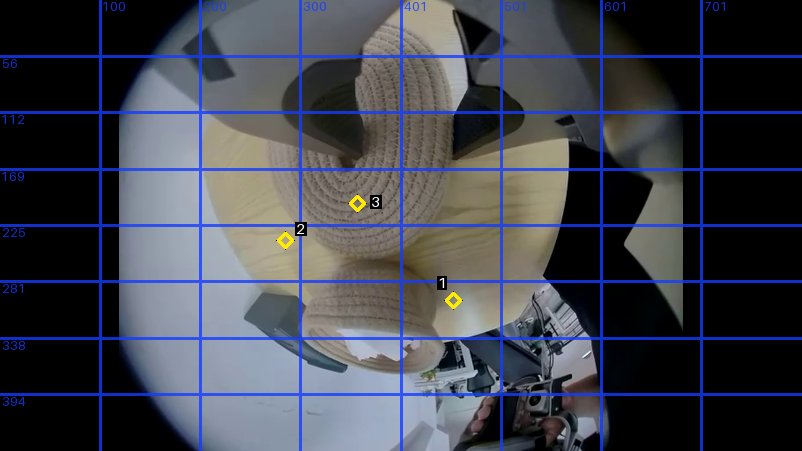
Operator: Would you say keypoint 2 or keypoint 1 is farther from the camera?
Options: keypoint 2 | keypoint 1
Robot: keypoint 1
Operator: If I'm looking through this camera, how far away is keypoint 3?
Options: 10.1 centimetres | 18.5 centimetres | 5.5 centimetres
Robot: 10.1 centimetres
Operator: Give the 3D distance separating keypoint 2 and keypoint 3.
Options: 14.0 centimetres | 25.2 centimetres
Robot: 14.0 centimetres
